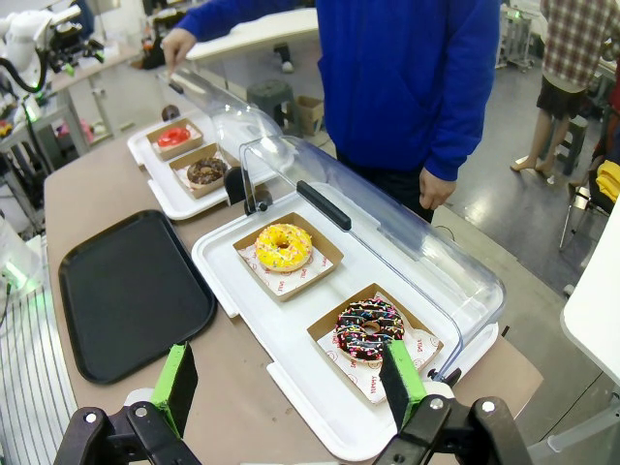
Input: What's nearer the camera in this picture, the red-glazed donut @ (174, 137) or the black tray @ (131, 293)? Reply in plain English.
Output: That would be the black tray.
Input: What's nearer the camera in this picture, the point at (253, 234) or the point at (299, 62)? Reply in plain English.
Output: That would be the point at (253, 234).
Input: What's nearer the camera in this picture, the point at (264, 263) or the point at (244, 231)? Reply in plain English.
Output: That would be the point at (264, 263).
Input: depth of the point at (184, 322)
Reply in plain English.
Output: 0.571 meters from the camera.
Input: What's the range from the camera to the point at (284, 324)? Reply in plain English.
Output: Depth: 0.532 meters.
